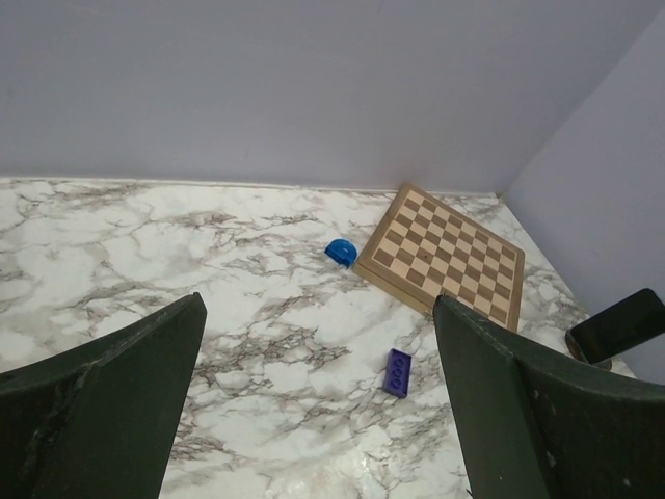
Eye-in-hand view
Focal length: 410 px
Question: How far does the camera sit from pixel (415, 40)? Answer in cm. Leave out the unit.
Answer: 60.7

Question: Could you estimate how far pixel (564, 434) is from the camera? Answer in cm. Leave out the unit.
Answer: 6.7

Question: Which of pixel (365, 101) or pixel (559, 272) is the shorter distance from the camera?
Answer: pixel (365, 101)

